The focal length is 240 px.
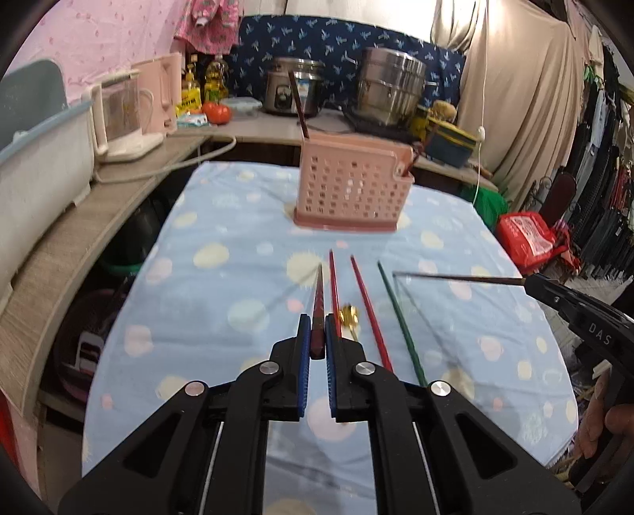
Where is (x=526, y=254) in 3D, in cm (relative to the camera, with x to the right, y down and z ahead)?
(92.6, -0.9, 78.3)

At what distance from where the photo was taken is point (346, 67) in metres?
0.95

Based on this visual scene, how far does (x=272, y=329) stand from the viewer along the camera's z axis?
26.0 cm

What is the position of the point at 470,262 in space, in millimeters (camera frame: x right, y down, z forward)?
(292, 11, 400)

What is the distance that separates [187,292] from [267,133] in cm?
59.2

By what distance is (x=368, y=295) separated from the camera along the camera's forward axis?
314 mm

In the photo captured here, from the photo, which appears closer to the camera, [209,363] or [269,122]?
[209,363]

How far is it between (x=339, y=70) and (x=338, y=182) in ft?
3.39

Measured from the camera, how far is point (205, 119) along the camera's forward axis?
2.169ft

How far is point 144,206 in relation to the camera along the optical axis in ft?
1.65

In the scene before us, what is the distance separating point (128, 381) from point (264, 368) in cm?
23.2

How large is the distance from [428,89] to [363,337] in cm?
128.0

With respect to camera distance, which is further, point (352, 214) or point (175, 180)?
point (175, 180)

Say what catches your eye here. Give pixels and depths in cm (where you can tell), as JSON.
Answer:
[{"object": "dark red chopstick", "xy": [318, 301]}, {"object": "pink slotted holder", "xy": [353, 186], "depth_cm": 35.9}, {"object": "white tub", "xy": [36, 170]}]

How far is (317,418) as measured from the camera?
0.19 metres

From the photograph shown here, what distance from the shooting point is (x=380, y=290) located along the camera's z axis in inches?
12.75

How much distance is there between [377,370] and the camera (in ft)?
0.24

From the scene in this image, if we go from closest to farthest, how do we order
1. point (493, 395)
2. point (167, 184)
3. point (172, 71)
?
point (493, 395) → point (172, 71) → point (167, 184)
